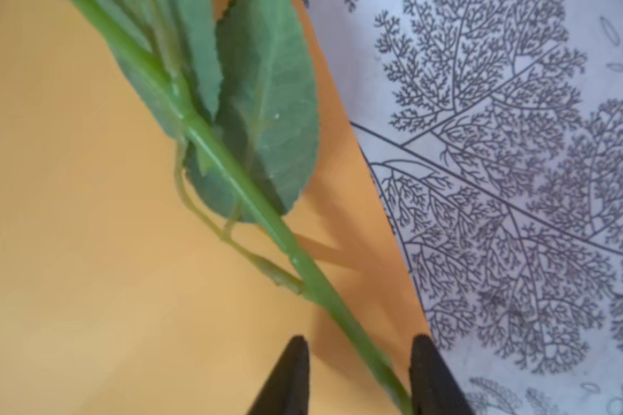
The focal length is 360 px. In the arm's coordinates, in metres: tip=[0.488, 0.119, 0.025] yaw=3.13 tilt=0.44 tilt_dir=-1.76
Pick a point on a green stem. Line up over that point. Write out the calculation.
Green stem: at (320, 292)
Going straight down, the gripper lands at: (353, 347)
Gap right in the image ≈ -0.008 m
Gap up in the image ≈ 0.017 m
Image right, in the arm's axes = (cos(yaw), sin(yaw)) = (cos(3.13), sin(3.13)) = (-1.000, 0.012)
Image up, in the arm's axes = (-sin(yaw), cos(yaw)) = (-0.012, -1.000)
Move = gap right × image right + gap up × image up = -0.008 × (-1.000, 0.012) + 0.017 × (-0.012, -1.000) = (0.008, -0.017) m
Target = tip + move = (0.488, 0.119) + (0.008, -0.017) = (0.496, 0.102) m
Length of the move = √(0.008² + (-0.017)²) = 0.019 m
Lined up before the move (within 0.02 m)? 0.019 < 0.02, so yes
